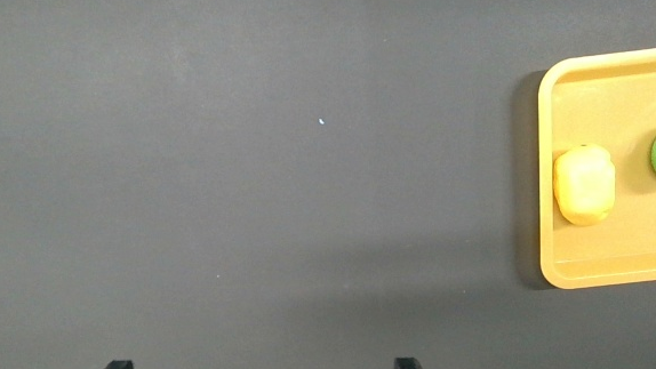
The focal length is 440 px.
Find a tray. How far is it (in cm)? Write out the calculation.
Pixel: (596, 98)
Endpoints: (597, 56), (597, 285)
Size in the image = 285 - 56 = 229 px
True size ~ 26.1 cm
Depth = focal length * true size / size in the image = 440 * 26.1 / 229 = 50.1 cm
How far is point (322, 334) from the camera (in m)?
0.558
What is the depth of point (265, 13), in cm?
49.0
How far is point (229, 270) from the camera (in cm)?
54.3
